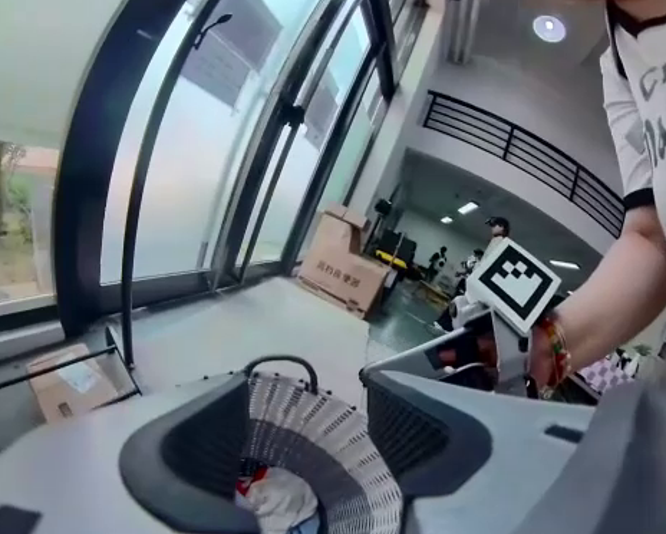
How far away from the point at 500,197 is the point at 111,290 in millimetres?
5198

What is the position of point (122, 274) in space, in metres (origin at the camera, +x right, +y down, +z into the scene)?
(-0.426, 0.016, 0.323)

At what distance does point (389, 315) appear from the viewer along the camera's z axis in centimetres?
231.8

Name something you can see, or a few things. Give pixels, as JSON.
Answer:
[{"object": "clothes", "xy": [280, 524]}]

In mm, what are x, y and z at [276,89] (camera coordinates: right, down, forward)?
(-264, -896, 881)

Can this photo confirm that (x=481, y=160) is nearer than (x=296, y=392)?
No

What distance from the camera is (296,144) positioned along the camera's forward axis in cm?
132.0

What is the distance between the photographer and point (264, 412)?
1.098 ft

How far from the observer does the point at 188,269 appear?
1.00 meters

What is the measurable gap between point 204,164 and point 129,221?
665mm

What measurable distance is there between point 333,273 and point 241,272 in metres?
0.80

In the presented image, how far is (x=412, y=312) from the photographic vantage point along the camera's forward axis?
2.86 meters

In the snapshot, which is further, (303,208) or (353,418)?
(303,208)

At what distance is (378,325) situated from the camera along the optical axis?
6.208 feet

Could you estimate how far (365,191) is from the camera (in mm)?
2637

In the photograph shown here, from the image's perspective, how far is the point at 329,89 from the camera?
51.76 inches

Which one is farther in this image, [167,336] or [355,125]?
[355,125]

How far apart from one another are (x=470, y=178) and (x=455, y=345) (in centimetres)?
442.1
